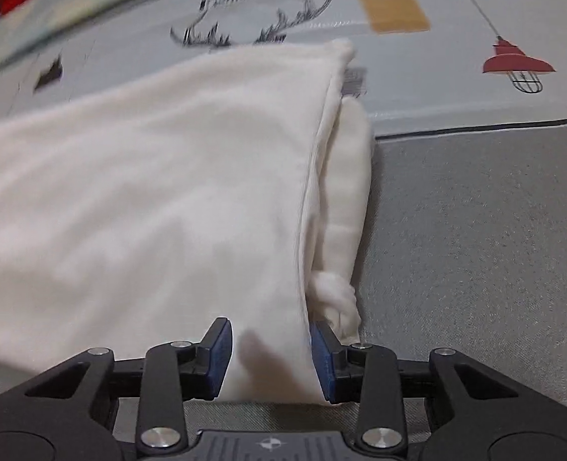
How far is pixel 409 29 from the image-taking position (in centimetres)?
31.1

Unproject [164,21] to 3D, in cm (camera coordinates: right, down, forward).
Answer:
(-14.6, -26.2, 40.4)

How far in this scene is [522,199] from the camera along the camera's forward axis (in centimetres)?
22.2

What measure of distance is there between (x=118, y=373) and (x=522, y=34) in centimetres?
41.9

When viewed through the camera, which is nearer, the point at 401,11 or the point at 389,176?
the point at 389,176

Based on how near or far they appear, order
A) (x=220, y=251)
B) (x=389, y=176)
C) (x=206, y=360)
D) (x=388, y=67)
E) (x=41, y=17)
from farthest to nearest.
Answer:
1. (x=41, y=17)
2. (x=388, y=67)
3. (x=389, y=176)
4. (x=220, y=251)
5. (x=206, y=360)

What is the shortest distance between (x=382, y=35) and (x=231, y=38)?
5.99 inches

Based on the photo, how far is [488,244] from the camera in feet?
0.705

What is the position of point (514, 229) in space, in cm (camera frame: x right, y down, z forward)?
(15.1, -0.1, 21.5)

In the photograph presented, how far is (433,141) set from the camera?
254 millimetres

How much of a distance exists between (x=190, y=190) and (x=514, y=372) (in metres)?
0.217

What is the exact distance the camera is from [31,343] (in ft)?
0.756

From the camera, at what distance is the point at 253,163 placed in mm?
203

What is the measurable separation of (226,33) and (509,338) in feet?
1.230

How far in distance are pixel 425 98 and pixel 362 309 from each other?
174mm

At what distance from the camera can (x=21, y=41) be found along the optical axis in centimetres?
49.5

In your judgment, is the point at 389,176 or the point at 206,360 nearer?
the point at 206,360

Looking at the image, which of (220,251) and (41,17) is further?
(41,17)

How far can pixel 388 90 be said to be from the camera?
0.282m

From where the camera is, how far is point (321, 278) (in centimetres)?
16.7

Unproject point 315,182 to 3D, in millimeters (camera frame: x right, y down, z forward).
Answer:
(16, -23, 181)

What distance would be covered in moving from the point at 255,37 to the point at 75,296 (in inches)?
11.40

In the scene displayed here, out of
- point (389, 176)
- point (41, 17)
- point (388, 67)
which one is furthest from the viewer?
point (41, 17)
